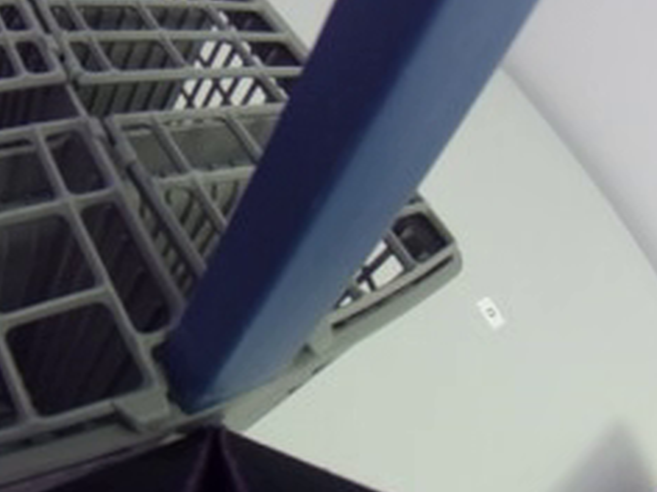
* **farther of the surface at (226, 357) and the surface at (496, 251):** The surface at (496, 251).
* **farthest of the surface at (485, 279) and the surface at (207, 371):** The surface at (485, 279).
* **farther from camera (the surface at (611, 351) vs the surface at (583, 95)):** The surface at (583, 95).
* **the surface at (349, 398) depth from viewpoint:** 263 mm.
